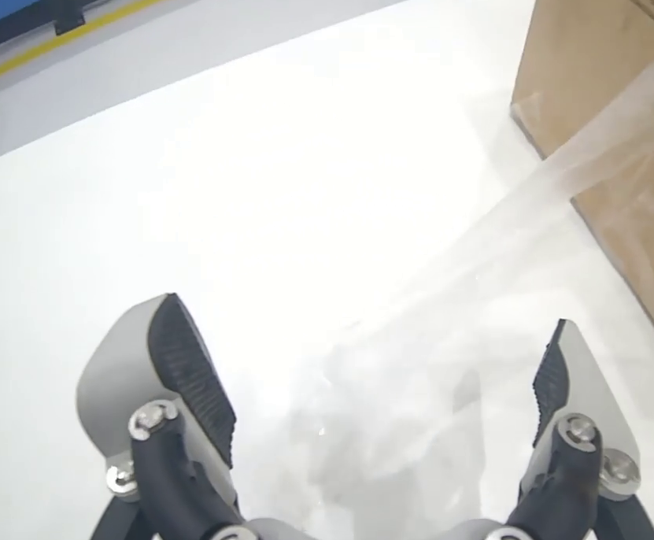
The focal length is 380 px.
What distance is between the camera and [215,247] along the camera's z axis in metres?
0.252

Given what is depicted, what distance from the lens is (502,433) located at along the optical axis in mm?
166

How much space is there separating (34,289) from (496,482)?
11.91 inches

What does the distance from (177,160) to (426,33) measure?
230 mm

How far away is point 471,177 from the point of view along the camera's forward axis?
241 millimetres

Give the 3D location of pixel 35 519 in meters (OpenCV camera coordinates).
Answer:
(-0.150, 0.127, 0.189)

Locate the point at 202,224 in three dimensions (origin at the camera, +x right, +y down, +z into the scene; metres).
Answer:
(-0.082, -0.030, 0.263)

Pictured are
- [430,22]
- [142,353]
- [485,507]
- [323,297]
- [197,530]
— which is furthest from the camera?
[430,22]

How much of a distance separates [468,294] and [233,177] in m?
0.181

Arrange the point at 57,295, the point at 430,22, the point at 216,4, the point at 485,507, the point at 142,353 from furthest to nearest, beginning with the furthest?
the point at 216,4 → the point at 430,22 → the point at 57,295 → the point at 485,507 → the point at 142,353

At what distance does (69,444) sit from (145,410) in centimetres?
17.3

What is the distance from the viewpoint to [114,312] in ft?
0.793

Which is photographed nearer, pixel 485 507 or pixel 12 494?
pixel 485 507

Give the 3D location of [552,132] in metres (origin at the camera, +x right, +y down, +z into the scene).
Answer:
(0.135, -0.083, 0.217)

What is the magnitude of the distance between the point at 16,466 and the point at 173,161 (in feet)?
0.707

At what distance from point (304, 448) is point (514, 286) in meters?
0.142

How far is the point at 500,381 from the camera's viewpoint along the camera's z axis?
177 millimetres

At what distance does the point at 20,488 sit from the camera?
0.199m

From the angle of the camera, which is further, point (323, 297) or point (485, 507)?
point (323, 297)

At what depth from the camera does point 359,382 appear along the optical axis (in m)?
0.192

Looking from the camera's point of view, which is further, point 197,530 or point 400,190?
point 400,190

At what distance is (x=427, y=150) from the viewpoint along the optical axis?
0.850 ft

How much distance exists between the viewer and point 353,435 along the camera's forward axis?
0.589ft
